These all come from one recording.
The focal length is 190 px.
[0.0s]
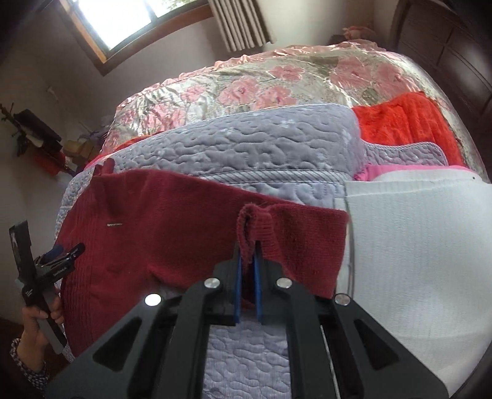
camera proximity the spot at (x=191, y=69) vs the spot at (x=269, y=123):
The spot at (x=269, y=123)
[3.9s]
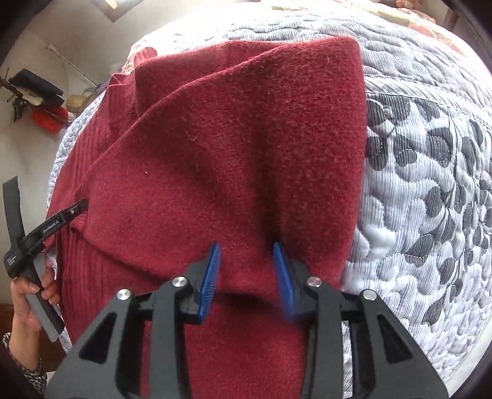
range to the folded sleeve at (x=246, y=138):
106 mm
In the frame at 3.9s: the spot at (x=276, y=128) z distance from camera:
92 mm
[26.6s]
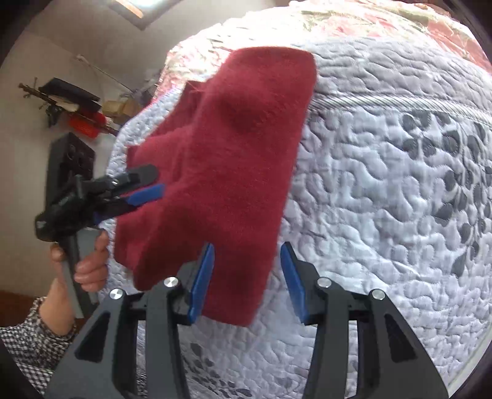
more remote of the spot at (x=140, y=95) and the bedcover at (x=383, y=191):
The spot at (x=140, y=95)
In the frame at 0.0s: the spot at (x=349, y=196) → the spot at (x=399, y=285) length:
129 mm
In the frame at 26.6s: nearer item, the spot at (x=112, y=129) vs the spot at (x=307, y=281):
The spot at (x=307, y=281)
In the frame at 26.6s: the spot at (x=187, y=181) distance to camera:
169 mm
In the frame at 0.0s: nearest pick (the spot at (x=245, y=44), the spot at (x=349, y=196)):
The spot at (x=349, y=196)
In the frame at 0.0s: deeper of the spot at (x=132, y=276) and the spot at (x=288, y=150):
The spot at (x=132, y=276)
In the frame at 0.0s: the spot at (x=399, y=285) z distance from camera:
151 mm
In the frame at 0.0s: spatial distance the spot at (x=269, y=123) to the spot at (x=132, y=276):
328 mm
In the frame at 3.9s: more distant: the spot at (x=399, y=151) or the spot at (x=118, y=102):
The spot at (x=118, y=102)
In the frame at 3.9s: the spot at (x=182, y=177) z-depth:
134 mm
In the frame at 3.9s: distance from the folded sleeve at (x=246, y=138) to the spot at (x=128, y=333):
113 mm
